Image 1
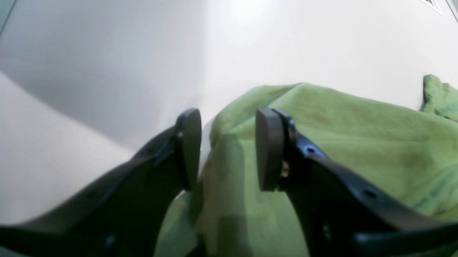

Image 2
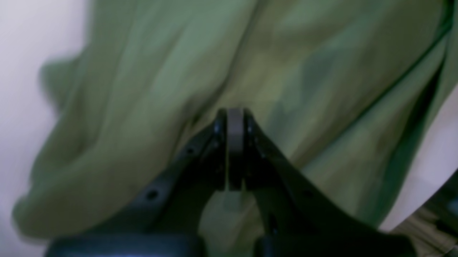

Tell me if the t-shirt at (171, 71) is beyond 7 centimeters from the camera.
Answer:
yes
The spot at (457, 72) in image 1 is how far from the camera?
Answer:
about 28.9 centimeters
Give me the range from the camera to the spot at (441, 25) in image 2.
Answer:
about 12.6 centimeters
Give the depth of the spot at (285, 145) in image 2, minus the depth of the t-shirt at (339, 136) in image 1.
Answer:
-6.9 centimeters
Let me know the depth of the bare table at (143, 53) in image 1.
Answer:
about 18.0 centimeters
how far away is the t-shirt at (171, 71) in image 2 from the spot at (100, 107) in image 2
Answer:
about 5.1 centimeters
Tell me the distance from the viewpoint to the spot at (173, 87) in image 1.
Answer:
about 17.7 centimeters
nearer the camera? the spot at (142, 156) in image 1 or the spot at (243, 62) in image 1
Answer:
the spot at (142, 156) in image 1
